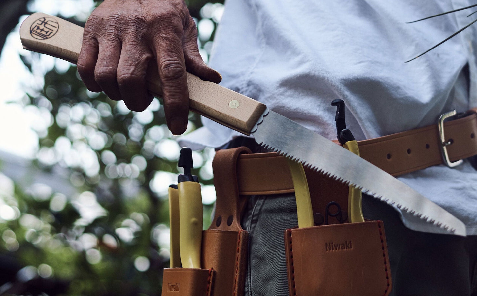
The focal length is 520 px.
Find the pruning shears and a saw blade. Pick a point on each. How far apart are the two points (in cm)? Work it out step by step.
Pruning shears: at (355, 149), depth ≈ 44.0 cm
Saw blade: at (352, 169), depth ≈ 42.8 cm
Difference in the image plane ≈ 1.8 cm
Depth difference = 44.0 − 42.8 = 1.2 cm
Distance = √(difference in the image plane² + depth difference²) = √(1.8² + 1.2²) = 2.2 cm
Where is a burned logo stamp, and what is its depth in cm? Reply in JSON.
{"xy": [44, 28], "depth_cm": 47.2}
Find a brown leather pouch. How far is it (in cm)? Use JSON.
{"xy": [338, 259], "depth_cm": 41.9}
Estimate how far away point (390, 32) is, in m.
0.523
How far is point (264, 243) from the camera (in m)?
0.457
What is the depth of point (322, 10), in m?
0.526
